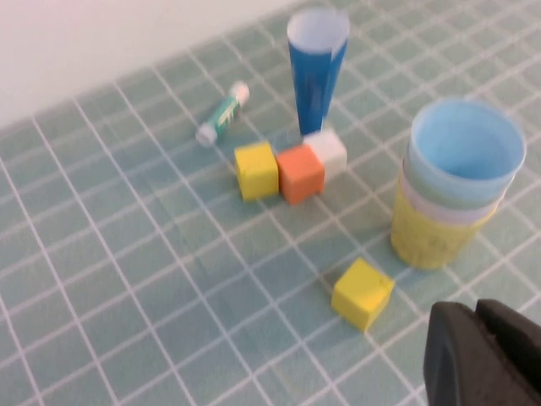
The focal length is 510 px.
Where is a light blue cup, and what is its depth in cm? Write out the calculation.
Location: (467, 150)
Edge pixels: (455, 207), (477, 101)
Apparent span = √((477 - 455)² + (207 - 101)²) = 108 px
True span ≈ 8.1 cm
Depth = focal length × true span / apparent span = 510 × 8.1 / 108 = 38.2 cm
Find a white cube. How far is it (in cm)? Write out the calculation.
Location: (325, 144)
Edge pixels: (317, 132), (339, 173)
Apparent span = √((339 - 317)² + (173 - 132)²) = 47 px
True span ≈ 4.7 cm
Depth = focal length × true span / apparent span = 510 × 4.7 / 47 = 51.0 cm
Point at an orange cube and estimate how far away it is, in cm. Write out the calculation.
Location: (301, 172)
Edge pixels: (288, 150), (310, 194)
Apparent span = √((310 - 288)² + (194 - 150)²) = 49 px
True span ≈ 4.8 cm
Depth = focal length × true span / apparent span = 510 × 4.8 / 49 = 50.0 cm
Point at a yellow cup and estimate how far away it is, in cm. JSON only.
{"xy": [425, 243], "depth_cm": 40.5}
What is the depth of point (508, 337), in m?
0.097
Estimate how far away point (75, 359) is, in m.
0.413
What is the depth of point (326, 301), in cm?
44.0
